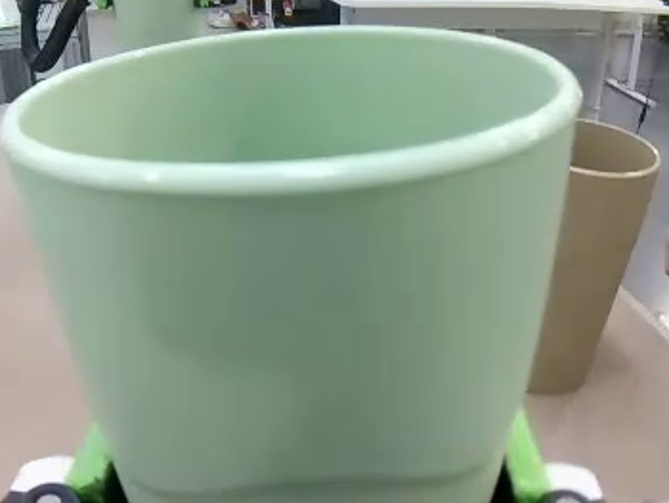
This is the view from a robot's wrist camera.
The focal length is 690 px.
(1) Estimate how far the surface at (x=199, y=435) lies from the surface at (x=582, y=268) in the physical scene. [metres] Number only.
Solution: 0.336
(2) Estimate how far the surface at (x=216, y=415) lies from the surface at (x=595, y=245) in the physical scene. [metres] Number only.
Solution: 0.331
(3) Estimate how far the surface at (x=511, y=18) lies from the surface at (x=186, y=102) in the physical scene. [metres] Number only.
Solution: 1.908
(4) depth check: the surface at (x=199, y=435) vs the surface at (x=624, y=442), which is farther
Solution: surface at (x=624, y=442)
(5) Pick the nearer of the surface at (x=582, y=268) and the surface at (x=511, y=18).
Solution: surface at (x=582, y=268)
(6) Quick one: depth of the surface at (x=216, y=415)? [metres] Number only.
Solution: 0.072
